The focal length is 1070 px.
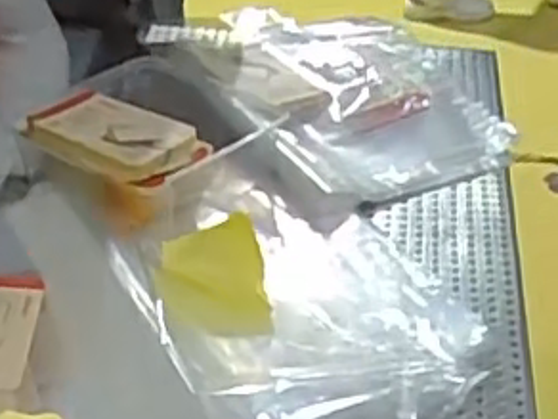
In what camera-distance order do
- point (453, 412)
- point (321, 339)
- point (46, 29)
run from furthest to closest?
1. point (46, 29)
2. point (321, 339)
3. point (453, 412)

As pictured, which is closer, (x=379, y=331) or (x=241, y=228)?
(x=379, y=331)

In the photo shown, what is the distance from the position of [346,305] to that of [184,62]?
0.36 meters

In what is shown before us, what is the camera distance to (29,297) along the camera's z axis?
802 mm

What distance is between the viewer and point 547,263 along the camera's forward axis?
2.50 m

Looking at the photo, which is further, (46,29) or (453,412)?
(46,29)

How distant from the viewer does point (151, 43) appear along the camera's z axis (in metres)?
1.25

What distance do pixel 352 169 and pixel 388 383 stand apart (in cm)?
32.7

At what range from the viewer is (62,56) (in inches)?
47.23

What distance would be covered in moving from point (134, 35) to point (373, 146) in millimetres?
374

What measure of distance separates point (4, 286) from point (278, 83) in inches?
16.20

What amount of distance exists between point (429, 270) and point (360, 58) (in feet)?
1.06

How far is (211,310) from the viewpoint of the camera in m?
0.80

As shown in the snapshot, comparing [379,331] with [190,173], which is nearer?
[379,331]

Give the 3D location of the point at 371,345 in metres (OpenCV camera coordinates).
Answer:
(0.067, 0.098, 0.773)

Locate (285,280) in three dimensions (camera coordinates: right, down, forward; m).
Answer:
(0.005, 0.057, 0.865)

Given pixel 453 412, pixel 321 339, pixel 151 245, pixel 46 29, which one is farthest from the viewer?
pixel 46 29

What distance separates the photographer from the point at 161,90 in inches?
39.16

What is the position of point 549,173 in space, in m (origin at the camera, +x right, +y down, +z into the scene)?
(0.669, -0.088, 2.715)

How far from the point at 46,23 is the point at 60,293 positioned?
45.3 centimetres

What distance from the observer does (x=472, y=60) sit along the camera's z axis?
3.930 ft

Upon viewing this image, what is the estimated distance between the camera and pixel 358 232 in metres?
0.94

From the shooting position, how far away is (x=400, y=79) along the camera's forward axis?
3.650ft
